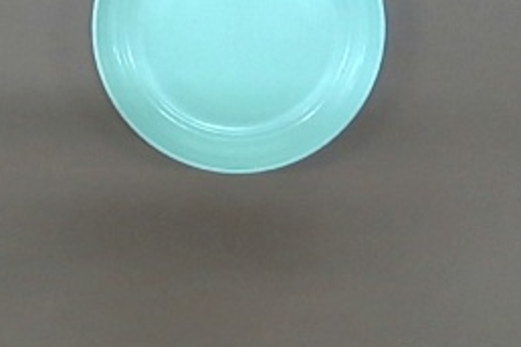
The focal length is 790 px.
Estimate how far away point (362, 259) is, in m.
0.58
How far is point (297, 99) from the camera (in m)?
0.55
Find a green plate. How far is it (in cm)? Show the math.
Location: (239, 15)
Edges: (93, 28), (384, 28)
Apparent size = 384 - 93 = 291 px
Physical size: about 19.6 cm
Depth = focal length * physical size / apparent size = 790 * 19.6 / 291 = 53.2 cm
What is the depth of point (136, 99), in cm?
54.2
